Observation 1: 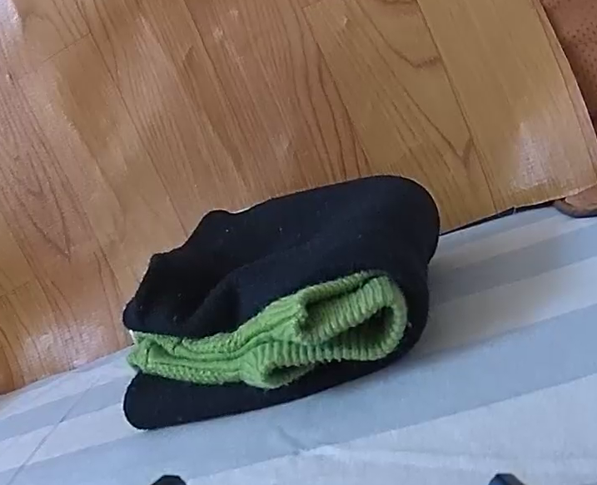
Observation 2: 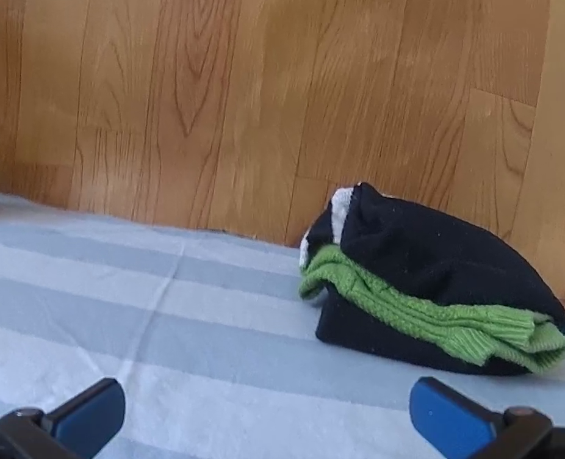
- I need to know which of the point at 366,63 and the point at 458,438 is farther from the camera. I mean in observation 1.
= point at 366,63
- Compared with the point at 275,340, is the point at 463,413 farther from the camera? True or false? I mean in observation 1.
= False
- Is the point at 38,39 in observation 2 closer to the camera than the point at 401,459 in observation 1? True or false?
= False
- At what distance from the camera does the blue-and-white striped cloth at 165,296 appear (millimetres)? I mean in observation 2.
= 305
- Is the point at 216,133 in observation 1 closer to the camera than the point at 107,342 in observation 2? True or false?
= False
